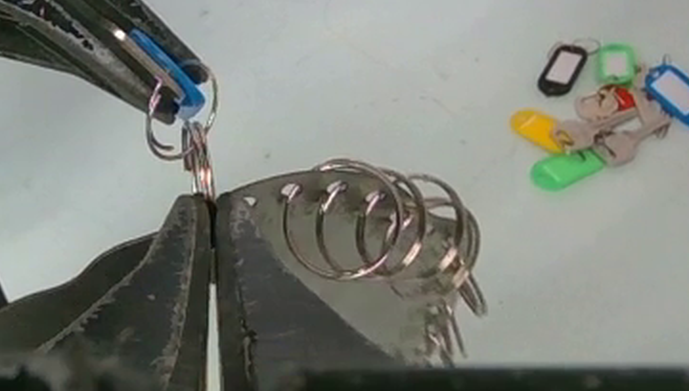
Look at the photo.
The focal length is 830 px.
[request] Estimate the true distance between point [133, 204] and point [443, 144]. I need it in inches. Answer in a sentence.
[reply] The distance separating point [133, 204] and point [443, 144] is roughly 8.2 inches.
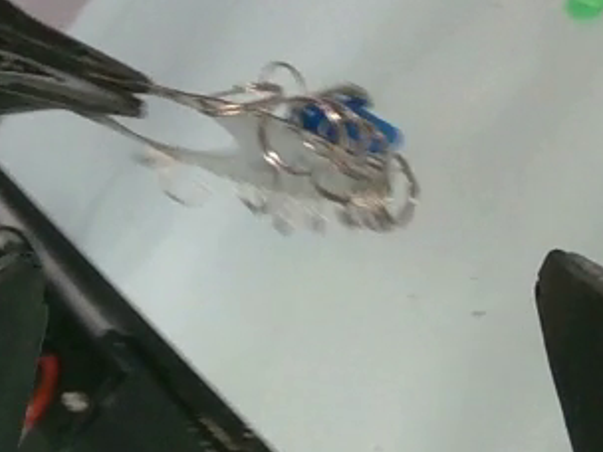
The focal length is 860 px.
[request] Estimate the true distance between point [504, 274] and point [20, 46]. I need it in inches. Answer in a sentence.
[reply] The distance separating point [504, 274] and point [20, 46] is roughly 12.0 inches.
